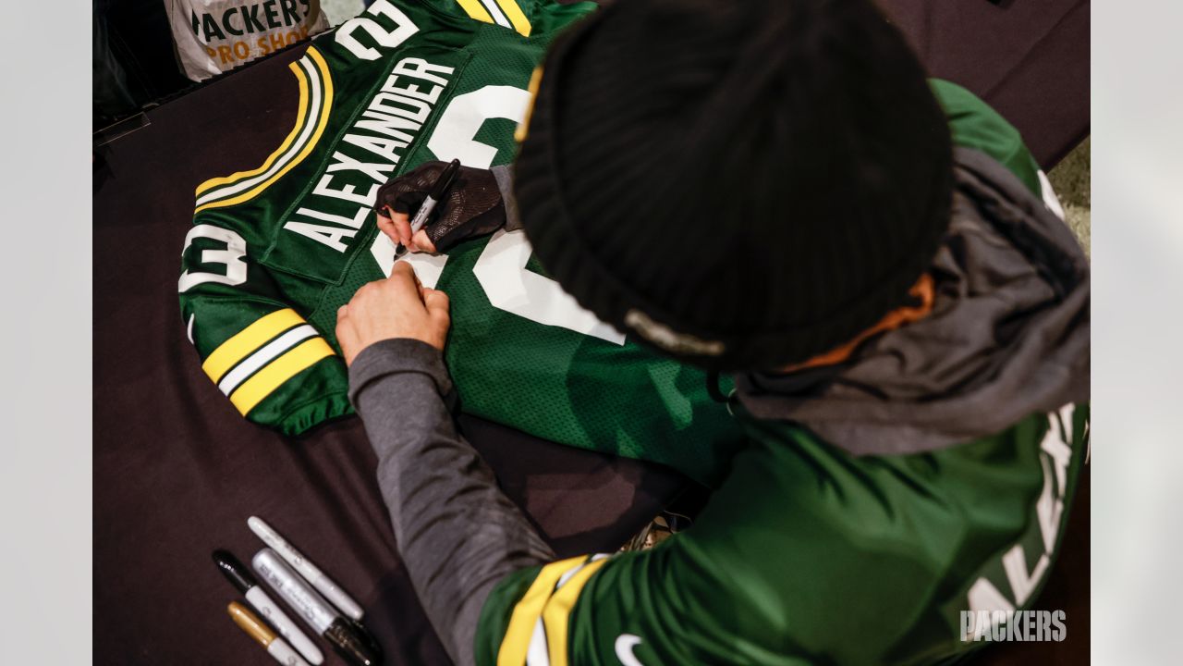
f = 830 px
Input: how much deeper in the frame is the black glove at (456,205) than the gray sweatshirt sleeve at (436,491)
Roughly is fine.
Output: 6 inches
Input: how much deeper in the frame is the silver marker at (305,568) than the surface at (926,570)
Roughly is fine.
Output: 9 inches
Input: Let me check the distance from the jersey sleeve at (256,334) to the black glove at (456,205). Roughly is fine.
Output: 9 inches
